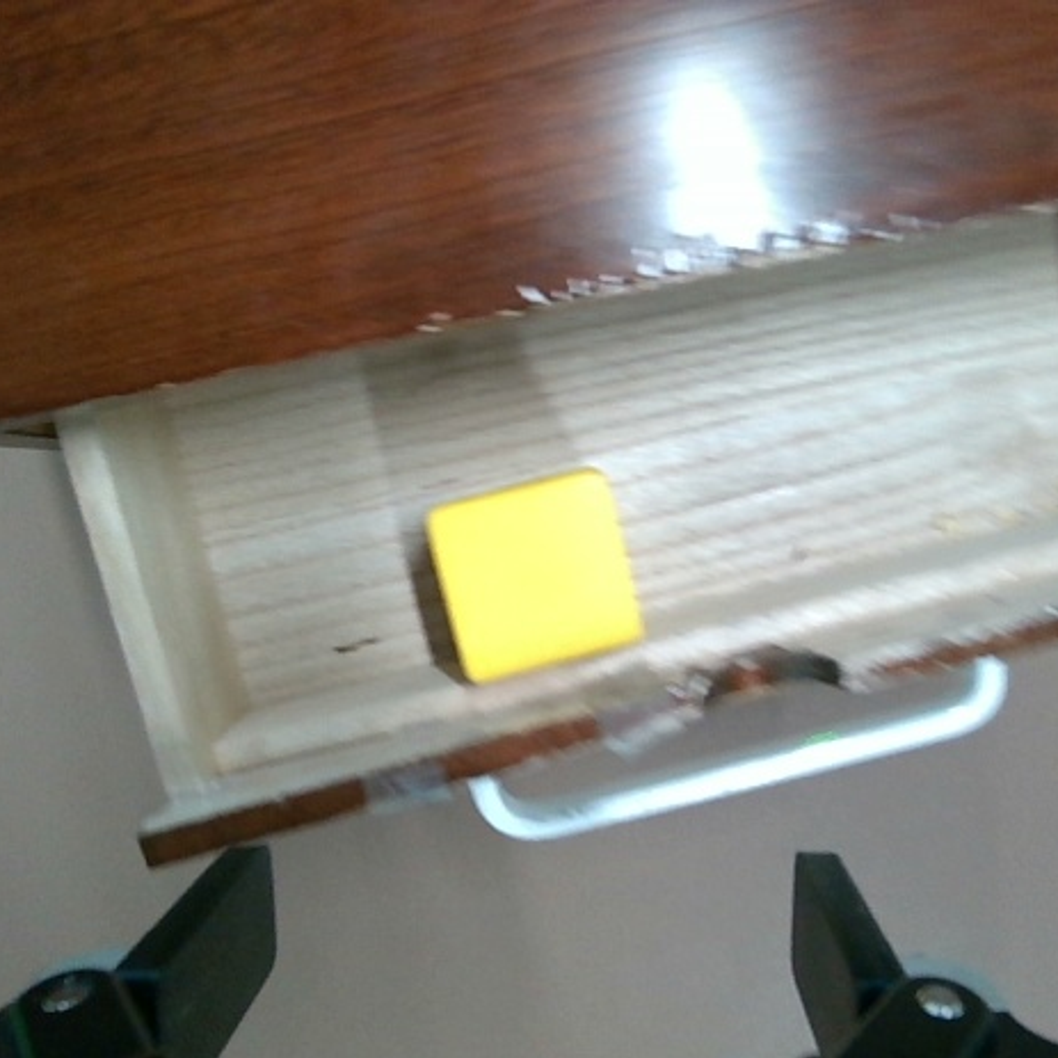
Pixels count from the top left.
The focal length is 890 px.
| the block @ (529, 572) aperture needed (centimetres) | 5.1 |
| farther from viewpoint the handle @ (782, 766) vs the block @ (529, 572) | handle |
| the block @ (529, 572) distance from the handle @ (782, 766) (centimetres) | 10.5 |
